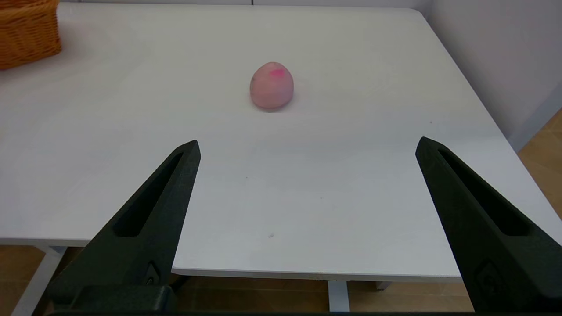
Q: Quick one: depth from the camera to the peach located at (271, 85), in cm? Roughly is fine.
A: 40 centimetres
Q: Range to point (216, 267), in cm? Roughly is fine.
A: 28 centimetres
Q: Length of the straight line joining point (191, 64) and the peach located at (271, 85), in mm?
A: 184 millimetres
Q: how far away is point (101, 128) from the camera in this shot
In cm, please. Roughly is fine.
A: 40 centimetres
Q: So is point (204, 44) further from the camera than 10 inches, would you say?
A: yes
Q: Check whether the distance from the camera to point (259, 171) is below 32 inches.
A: yes
